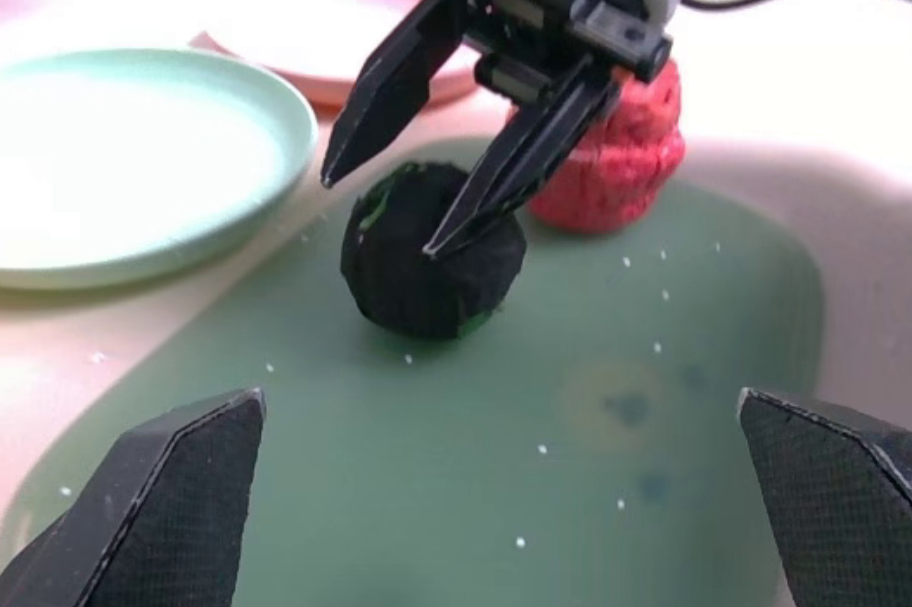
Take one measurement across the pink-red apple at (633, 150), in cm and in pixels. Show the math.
True span ≈ 6.8 cm
Opposite edges: (568, 231), (680, 92)
Apparent span = sqrt((680 - 568)^2 + (231 - 92)^2) = 179 px
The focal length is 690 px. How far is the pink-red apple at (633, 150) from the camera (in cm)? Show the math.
Distance = focal length * true span / apparent span = 690 * 6.8 / 179 = 26.2 cm
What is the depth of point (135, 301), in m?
0.258
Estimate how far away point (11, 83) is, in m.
0.335
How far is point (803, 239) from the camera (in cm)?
31.0
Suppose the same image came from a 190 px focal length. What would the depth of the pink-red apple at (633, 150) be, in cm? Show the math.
Distance = focal length * true span / apparent span = 190 * 6.8 / 179 = 7.2 cm
